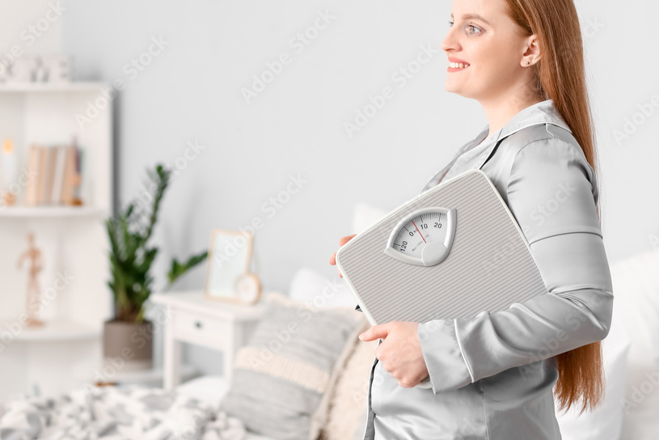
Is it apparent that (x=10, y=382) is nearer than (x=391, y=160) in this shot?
No

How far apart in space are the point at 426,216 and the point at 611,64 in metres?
1.38

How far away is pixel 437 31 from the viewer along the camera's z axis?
259 centimetres

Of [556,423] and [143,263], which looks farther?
[143,263]

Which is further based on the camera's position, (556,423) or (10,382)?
(10,382)

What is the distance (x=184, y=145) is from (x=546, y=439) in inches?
110

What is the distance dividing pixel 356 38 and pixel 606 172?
106 cm

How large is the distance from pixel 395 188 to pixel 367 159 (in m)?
0.17

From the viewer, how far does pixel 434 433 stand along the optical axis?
1.00m

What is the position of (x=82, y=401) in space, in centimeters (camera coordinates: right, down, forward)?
(-73, 54, 246)

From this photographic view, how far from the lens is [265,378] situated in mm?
2367

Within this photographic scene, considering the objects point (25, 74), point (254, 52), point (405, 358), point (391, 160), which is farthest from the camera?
point (25, 74)

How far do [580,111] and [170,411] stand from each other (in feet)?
5.42

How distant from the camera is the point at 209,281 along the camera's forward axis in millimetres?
3183

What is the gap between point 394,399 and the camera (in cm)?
104

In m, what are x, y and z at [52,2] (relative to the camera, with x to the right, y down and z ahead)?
(-1.43, -1.12, 4.26)

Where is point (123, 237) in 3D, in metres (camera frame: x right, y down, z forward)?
(-0.87, 0.07, 3.49)

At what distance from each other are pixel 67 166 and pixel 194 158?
0.73 metres

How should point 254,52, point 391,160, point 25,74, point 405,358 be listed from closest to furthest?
point 405,358
point 391,160
point 254,52
point 25,74

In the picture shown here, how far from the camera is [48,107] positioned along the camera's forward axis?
4.12 meters

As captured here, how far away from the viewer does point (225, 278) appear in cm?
314

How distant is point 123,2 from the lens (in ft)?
12.8

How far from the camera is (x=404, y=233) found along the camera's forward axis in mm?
1004
